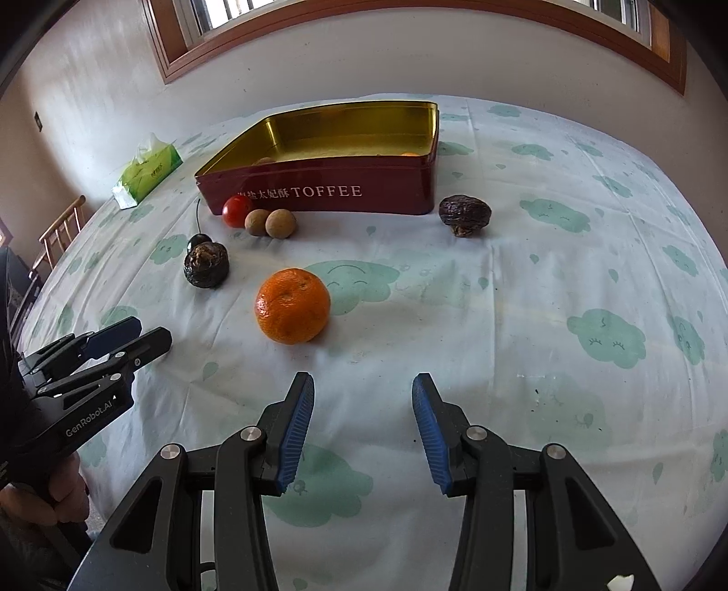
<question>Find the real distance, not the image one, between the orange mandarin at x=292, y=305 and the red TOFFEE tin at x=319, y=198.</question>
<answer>around 4.7 in</answer>
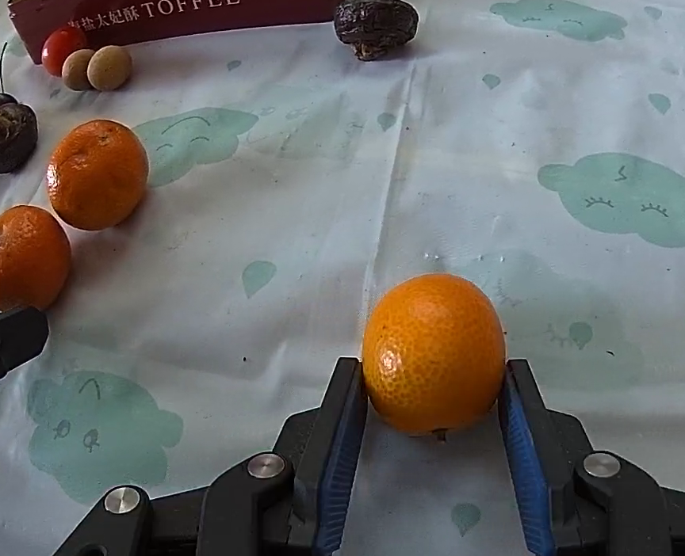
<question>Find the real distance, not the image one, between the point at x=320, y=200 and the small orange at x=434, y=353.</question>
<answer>around 3.2 in</answer>
